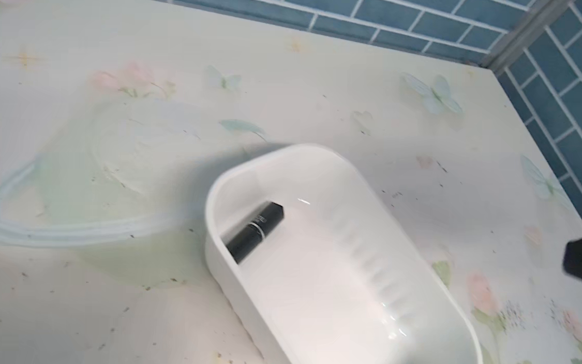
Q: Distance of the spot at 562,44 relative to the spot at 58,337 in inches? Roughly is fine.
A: approx. 34 inches
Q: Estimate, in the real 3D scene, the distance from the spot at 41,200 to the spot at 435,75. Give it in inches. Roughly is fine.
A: approx. 25 inches
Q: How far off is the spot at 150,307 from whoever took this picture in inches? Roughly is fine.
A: approx. 10 inches
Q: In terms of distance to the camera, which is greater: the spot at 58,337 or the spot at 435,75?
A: the spot at 435,75
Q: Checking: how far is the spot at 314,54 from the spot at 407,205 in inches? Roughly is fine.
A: approx. 10 inches
